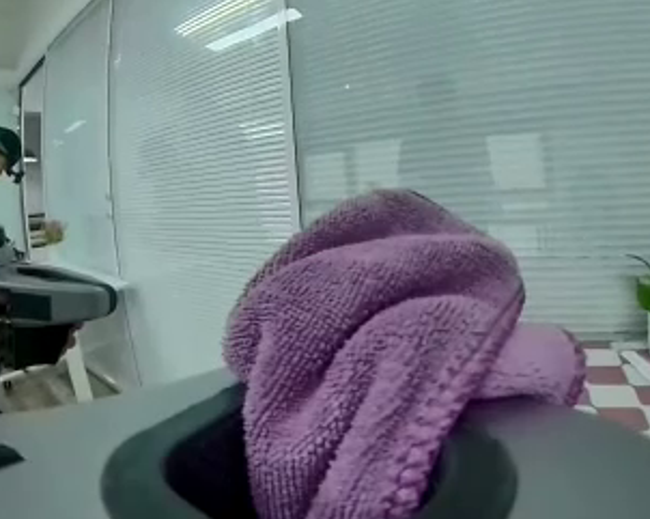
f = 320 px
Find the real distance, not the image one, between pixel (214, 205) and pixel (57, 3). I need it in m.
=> 2.18 meters
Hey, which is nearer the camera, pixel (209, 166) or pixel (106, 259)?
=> pixel (209, 166)
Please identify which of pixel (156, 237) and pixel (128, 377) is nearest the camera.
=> pixel (156, 237)
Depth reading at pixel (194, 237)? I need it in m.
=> 1.15 meters
